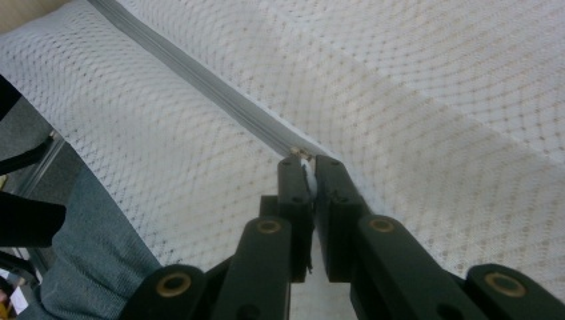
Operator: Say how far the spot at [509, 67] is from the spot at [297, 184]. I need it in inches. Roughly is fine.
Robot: 5 inches
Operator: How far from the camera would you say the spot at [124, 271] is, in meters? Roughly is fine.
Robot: 0.23 meters
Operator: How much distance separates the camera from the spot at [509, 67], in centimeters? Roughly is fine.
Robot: 13 centimeters
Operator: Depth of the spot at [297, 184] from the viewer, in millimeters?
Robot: 89 millimeters
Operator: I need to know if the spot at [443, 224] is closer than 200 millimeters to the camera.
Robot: yes
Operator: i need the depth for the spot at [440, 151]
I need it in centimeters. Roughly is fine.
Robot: 13 centimeters
